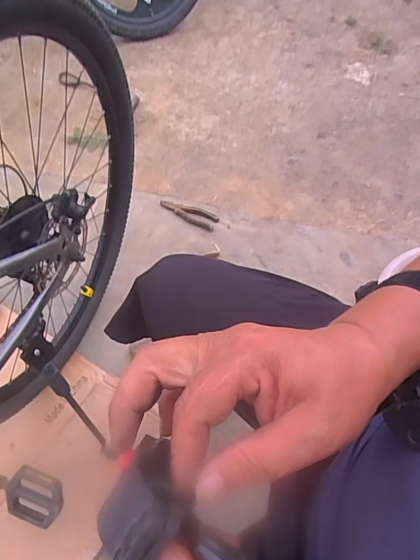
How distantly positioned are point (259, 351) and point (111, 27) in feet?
5.143

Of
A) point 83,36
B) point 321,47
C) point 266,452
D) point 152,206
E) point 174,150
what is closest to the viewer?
point 266,452

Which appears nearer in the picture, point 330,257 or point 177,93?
point 330,257

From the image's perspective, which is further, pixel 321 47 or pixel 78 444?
pixel 321 47

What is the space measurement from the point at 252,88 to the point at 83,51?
0.895 metres

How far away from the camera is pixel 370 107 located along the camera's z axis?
138.7cm

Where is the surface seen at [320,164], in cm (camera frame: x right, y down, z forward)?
(30.6, -30.3, 125.5)

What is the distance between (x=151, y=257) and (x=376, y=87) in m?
0.939

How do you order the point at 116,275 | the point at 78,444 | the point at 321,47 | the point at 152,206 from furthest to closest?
the point at 321,47, the point at 152,206, the point at 116,275, the point at 78,444

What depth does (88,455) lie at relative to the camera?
29.00 inches

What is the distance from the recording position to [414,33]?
1611 mm

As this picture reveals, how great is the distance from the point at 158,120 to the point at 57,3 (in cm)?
79.3

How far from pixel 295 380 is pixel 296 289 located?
253mm

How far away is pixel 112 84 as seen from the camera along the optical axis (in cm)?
69.9

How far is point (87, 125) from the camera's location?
131.2 centimetres

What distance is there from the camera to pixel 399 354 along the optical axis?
0.745 feet

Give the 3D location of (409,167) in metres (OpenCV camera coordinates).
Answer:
(0.555, -0.292, 1.264)

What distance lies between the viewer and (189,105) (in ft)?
4.409

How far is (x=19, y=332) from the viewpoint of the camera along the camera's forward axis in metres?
0.566

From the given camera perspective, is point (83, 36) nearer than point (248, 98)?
Yes

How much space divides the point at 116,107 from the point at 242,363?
655 millimetres

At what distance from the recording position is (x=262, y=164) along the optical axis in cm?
124.4

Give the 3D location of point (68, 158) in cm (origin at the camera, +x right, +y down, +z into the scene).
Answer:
(-41.2, -32.3, 121.9)
